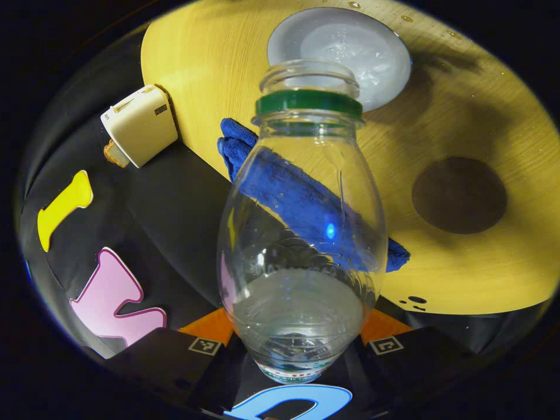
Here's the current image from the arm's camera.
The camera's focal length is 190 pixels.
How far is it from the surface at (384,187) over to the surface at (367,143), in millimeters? around 62 mm
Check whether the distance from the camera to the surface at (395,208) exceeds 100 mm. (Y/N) Y
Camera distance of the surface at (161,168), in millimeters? around 374 mm
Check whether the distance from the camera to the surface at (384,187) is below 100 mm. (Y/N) N
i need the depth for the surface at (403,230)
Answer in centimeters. around 21.1 cm
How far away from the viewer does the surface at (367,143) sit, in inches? around 6.4 in
